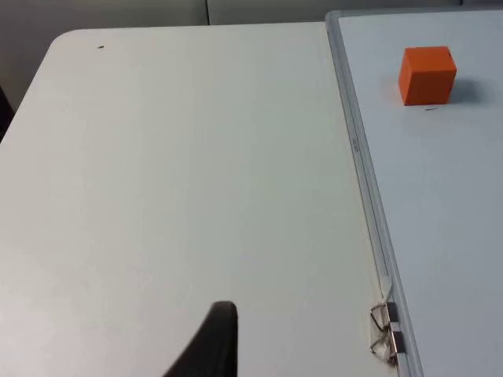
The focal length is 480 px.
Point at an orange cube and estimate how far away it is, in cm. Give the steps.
Location: (426, 75)
Edge pixels: (426, 46), (428, 104)
Span in pixels = √((428 - 426)² + (104 - 46)²) = 58 px
Physical span ≈ 6.7 cm
Depth = focal length · physical span / span in pixels = 480 · 6.7 / 58 = 55.4 cm
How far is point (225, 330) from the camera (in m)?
0.096
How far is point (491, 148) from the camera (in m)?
0.532
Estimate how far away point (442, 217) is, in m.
0.473
